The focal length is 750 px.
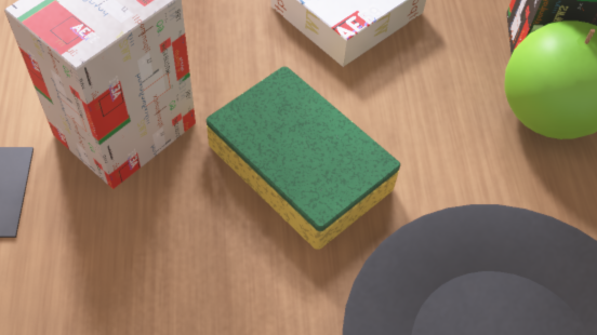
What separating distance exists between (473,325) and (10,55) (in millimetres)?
363

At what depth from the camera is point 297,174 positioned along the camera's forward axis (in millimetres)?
449

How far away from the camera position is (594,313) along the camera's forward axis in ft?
1.42

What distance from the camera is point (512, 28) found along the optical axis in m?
0.55

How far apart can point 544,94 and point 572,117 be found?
2.2 cm

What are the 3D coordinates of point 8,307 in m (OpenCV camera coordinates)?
(-0.168, 0.081, 0.424)

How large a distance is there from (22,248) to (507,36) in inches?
14.49

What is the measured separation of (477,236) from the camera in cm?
45.1

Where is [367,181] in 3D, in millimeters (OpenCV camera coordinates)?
(41, 8, 449)

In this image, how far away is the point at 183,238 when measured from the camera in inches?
17.88

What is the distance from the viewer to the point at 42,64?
1.344 feet

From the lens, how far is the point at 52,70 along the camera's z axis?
15.93 inches

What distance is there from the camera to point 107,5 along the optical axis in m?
0.40

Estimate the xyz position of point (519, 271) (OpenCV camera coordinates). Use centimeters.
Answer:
(12.9, 6.1, 44.6)

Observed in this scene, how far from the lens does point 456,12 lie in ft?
1.87
